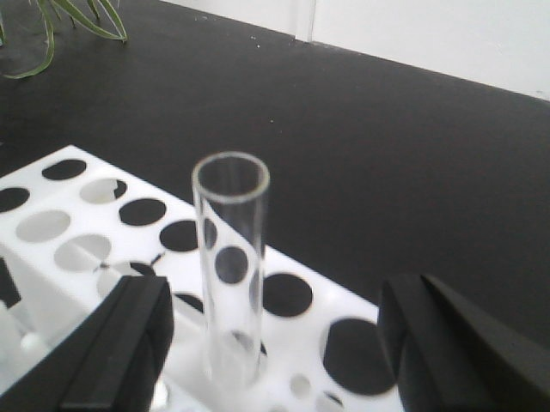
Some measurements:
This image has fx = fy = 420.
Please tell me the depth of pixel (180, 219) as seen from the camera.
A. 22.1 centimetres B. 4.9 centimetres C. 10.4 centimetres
A
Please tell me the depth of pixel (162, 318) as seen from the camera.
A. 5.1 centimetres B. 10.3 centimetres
B
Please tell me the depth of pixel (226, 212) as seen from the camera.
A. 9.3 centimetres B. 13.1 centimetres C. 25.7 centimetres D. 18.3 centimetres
A
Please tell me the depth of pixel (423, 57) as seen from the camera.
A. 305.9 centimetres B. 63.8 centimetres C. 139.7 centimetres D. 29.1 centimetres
B
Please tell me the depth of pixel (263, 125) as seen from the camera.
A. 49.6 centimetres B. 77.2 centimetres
A
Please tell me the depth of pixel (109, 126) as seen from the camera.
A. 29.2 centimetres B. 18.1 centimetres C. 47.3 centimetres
C
